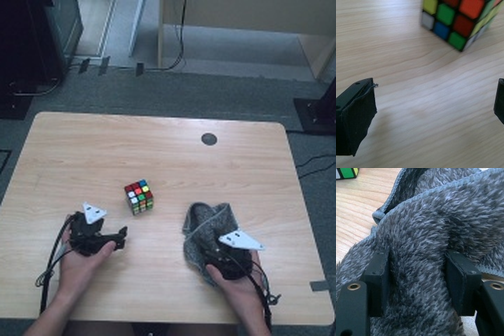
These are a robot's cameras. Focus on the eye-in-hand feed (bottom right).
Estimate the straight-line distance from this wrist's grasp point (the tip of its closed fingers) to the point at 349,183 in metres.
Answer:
0.16

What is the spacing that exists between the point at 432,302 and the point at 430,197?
0.06 metres

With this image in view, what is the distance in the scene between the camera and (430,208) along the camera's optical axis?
3.28 inches

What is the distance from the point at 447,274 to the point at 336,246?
11.0 centimetres

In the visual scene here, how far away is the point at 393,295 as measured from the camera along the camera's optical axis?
8.6 cm

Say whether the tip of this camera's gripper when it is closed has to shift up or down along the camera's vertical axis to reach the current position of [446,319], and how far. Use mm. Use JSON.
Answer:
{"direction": "down", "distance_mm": 26}

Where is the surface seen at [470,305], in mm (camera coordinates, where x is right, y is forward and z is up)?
(23, 71, -24)

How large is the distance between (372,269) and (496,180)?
0.252 feet

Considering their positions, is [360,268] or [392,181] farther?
[392,181]

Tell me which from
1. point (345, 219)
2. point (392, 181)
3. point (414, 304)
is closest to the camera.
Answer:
point (414, 304)

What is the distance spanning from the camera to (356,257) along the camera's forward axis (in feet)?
0.34

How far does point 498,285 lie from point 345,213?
16.1 centimetres

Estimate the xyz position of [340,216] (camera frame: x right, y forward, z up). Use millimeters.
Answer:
(-88, 160, 39)

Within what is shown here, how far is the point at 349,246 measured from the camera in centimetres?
13.6

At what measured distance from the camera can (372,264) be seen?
0.241 feet

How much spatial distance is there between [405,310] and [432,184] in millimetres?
85

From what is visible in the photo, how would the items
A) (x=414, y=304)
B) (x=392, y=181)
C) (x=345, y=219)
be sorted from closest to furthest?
1. (x=414, y=304)
2. (x=345, y=219)
3. (x=392, y=181)

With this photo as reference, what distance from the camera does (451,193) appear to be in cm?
8.4

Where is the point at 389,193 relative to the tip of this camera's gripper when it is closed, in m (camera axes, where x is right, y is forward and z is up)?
(-0.033, 0.067, 0.077)

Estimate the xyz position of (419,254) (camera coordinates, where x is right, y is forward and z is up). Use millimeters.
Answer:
(-1, 83, -1)

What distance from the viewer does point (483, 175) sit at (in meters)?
0.08

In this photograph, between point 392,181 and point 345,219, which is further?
point 392,181

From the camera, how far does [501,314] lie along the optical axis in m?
0.05

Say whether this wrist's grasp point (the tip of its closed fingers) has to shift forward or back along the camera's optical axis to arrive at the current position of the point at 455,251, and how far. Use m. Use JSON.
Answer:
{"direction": "back", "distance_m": 0.022}

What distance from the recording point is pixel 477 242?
0.09m

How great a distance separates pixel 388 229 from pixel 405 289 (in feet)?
0.12
